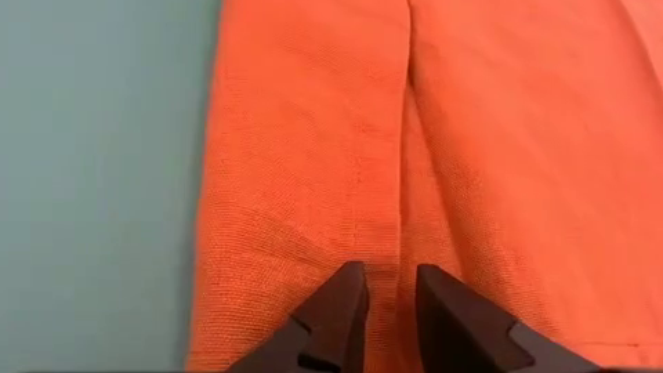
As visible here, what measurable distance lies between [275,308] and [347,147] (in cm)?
5.3

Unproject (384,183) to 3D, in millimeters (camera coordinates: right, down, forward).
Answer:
(16, -1, 133)

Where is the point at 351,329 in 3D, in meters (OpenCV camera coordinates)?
(0.003, 0.023, 0.072)

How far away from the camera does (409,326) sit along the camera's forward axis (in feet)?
0.380

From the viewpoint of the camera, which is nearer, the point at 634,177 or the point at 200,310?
the point at 200,310

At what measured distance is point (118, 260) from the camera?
0.365 ft

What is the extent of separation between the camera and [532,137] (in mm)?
158

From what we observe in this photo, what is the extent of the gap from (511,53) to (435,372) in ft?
0.437

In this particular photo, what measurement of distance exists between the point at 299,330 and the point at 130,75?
0.103 m

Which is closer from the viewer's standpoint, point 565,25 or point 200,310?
point 200,310

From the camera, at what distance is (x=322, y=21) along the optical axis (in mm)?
154

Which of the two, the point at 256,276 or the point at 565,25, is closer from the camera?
the point at 256,276

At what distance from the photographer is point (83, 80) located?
0.132m

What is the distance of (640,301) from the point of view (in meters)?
0.143

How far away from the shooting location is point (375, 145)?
0.138 meters

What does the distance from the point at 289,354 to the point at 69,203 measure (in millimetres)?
84

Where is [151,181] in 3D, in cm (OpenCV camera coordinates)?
(-4.9, -0.1, 12.3)

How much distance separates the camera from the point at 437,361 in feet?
0.290

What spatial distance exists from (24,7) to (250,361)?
5.35 inches

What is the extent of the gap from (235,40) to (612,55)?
6.19 inches

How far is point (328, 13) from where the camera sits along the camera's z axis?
0.156 metres
